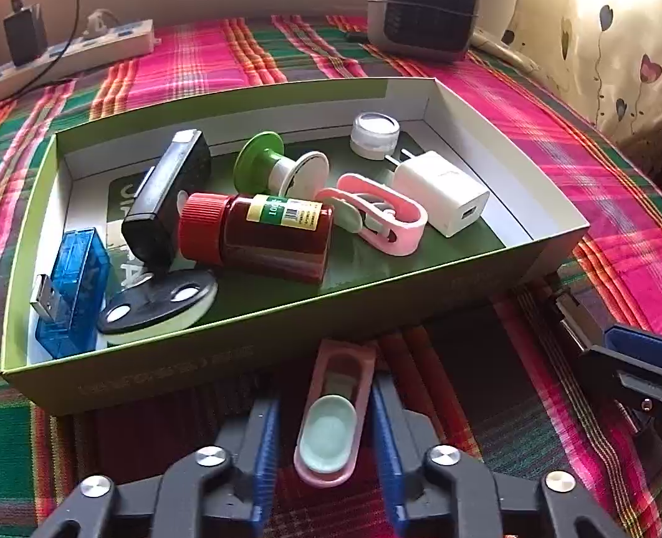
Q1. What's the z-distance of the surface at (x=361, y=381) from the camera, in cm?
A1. 12 cm.

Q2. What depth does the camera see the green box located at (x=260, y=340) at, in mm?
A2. 114 mm.

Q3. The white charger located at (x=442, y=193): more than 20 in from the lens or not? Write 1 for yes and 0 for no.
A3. 0

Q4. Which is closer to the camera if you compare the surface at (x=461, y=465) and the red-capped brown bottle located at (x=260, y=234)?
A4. The surface at (x=461, y=465).

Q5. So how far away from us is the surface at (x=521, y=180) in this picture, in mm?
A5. 192 mm.

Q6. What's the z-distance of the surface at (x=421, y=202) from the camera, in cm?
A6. 18 cm.

